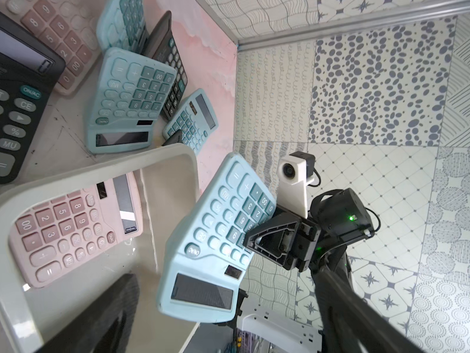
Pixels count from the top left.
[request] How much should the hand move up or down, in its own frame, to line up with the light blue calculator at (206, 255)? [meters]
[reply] Move the gripper 0.07 meters down.
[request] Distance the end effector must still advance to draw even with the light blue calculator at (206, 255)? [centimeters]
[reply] Close to 8 centimeters.
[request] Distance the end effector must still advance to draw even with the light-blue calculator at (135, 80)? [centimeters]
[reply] Close to 24 centimeters.
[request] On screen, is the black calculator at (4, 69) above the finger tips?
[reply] Yes.
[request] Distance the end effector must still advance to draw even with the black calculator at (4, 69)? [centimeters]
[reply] Close to 15 centimeters.
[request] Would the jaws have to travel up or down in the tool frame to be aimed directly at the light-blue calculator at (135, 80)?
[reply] Go up.
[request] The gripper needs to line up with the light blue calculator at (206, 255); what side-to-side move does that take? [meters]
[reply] It's 0.02 meters left.
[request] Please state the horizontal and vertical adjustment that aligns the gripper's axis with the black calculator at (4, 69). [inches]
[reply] Go 9 inches left and 3 inches up.
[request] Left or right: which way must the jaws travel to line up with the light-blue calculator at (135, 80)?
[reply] That's left.
